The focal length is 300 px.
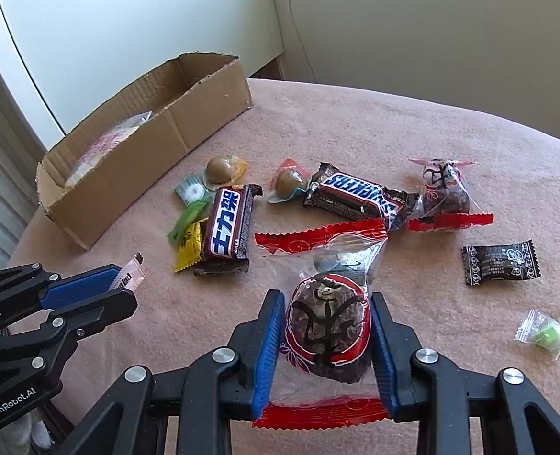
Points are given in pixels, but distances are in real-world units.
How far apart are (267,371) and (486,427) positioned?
6.9cm

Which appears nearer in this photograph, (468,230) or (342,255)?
(342,255)

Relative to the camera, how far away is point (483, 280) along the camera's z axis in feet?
0.480

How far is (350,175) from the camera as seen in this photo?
20.8 cm

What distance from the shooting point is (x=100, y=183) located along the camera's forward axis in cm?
23.0

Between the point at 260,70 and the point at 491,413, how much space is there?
880 millimetres

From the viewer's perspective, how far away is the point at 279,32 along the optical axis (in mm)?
706

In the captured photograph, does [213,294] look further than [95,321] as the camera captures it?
Yes

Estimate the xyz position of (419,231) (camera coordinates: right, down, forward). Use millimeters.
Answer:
(93, 3, 183)

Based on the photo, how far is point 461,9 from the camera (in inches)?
15.74

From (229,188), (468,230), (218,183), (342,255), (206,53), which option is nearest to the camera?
(342,255)

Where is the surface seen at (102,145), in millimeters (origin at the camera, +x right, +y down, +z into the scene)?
(-201, -89, 278)

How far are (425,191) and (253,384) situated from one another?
0.159 meters

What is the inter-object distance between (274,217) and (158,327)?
0.387 feet

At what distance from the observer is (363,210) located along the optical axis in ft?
0.613

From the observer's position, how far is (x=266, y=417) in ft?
0.307

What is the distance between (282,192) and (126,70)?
42.8 cm

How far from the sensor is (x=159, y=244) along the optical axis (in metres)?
0.229

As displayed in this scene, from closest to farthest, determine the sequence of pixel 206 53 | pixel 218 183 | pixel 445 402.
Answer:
pixel 445 402 < pixel 218 183 < pixel 206 53

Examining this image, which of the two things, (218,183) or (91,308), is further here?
(218,183)

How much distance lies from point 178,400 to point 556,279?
0.722ft

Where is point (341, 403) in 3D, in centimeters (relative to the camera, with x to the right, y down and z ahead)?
(2.1, 6.7, 9.5)

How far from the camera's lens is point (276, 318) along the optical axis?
102 mm
